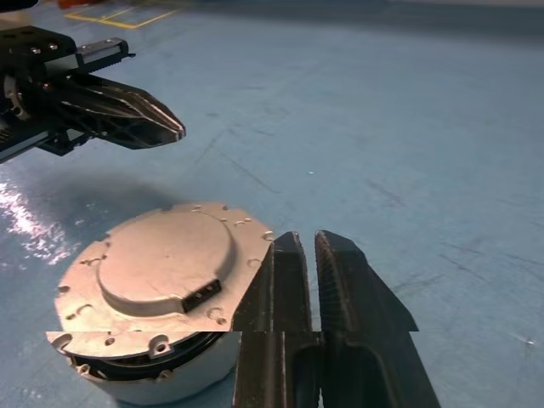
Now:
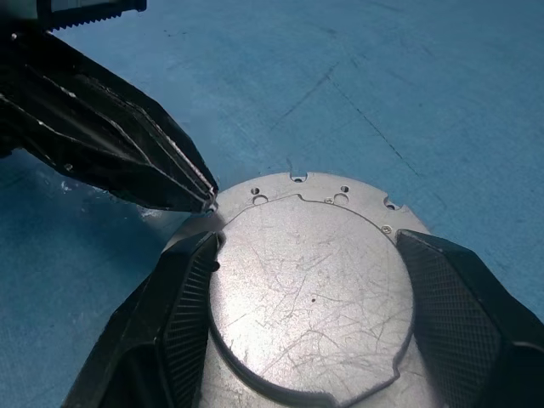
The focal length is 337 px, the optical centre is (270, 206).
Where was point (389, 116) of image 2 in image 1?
[255, 159]
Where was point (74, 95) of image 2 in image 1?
moved
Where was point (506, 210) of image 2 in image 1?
[333, 196]
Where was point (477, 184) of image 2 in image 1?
[314, 186]
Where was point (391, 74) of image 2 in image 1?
[257, 132]
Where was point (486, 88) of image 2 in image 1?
[322, 124]
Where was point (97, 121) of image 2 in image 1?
moved
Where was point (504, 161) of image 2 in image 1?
[333, 166]
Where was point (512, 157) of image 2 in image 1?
[338, 163]
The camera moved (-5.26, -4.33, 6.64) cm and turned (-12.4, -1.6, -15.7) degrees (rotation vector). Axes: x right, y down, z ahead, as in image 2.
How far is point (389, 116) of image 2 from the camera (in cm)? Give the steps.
Same point in image 1: (255, 159)
Lens distortion: small
With the camera's turn undone = (255, 159) rotated by (12.4, 1.6, 15.7) degrees = (288, 81)
Parallax in x = 288 - 389 = -101 px
Pixels from centre = 288 - 270 = 18 px
Depth = (focal length * move right - pixels from centre * move ahead) / parallax = (337 * (-5.26) - 18 * 6.64) / (-101) = (-1772.62 - 119.52) / (-101) = -1892.14 / (-101) = 18.7 cm
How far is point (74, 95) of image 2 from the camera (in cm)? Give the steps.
Same point in image 1: it moved, so can't triangulate
Estimated depth ≈ 8.8 cm
